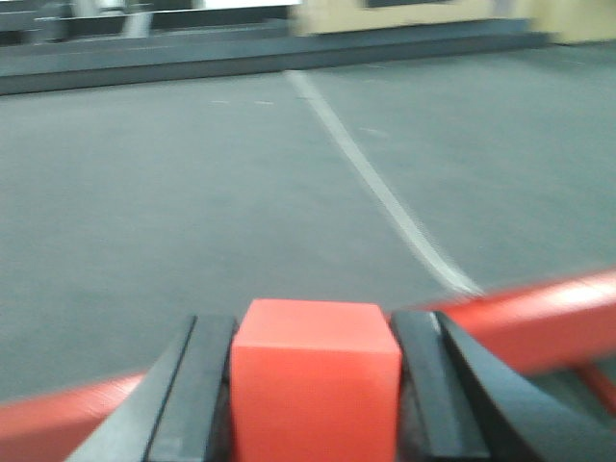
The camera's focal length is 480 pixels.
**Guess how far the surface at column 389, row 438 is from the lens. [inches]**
3.5 inches

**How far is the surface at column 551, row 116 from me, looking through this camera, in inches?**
35.0 inches

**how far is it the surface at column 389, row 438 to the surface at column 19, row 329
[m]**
0.483 metres

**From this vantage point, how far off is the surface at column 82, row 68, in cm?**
104.2 centimetres

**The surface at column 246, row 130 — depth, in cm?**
86.7 centimetres

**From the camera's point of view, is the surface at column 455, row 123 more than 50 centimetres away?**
yes

